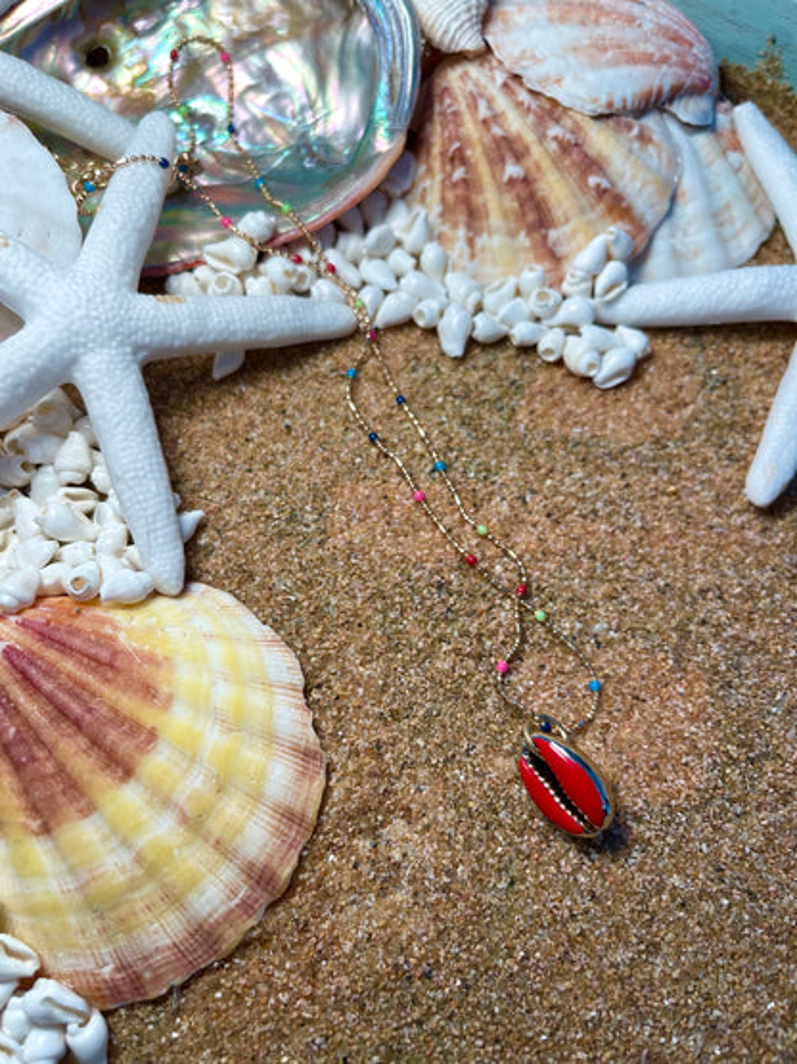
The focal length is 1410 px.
Q: Does the scallop shell at (531,173) sit beyond the 50 cm mark from the camera? True or false?
A: false
Q: Determine whether the red cowrie shell pendant at (566,786) is located at a distance greater than 40 cm from the camera. True or false?
A: false
Q: How far is the starfish arm at (135,462) from where the picture was taken (centimeters)? Just the number.
A: 30.5
Q: depth from camera for the necklace at (545,731)
I need it in centimeters. Just the number.
A: 29.8
Q: Tell me how far into the scene the small white shell at (54,1005) sits, measured from the camera. I need it in centimeters. Just the number.
A: 27.1
Q: What's the range from the camera to the spot at (759,359) (centimeters)? Just the number.
A: 35.0
Q: What depth would a depth sensor at the camera report for the spot at (545,905) (centimeters)? Just the number.
A: 28.5
Q: How far away does the spot at (535,585) sit from the point where this was shot (centimeters)? Just the number.
A: 31.7
